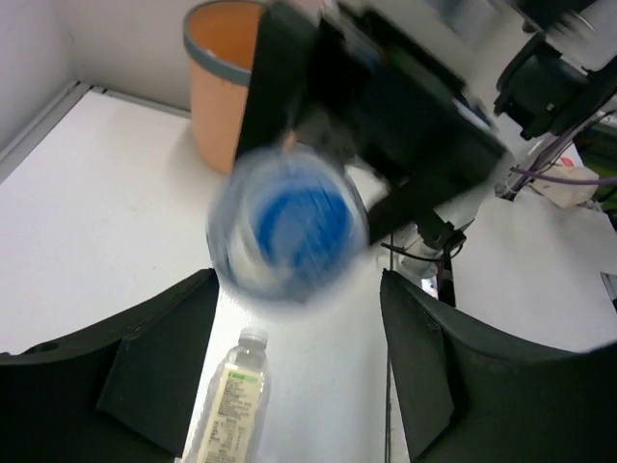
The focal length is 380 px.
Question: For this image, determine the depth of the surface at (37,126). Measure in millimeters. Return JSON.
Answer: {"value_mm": 730}

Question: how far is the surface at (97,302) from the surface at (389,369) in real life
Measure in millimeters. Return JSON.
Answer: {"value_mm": 461}

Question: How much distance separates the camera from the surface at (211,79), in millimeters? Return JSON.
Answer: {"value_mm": 588}

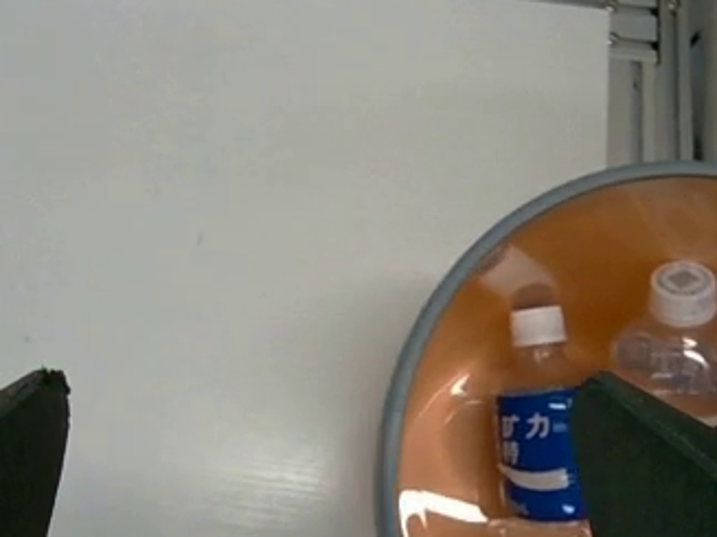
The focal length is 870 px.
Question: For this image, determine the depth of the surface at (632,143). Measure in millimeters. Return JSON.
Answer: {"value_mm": 621}

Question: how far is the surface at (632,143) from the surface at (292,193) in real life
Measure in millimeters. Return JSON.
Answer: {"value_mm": 246}

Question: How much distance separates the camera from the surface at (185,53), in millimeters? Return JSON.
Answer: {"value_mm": 613}

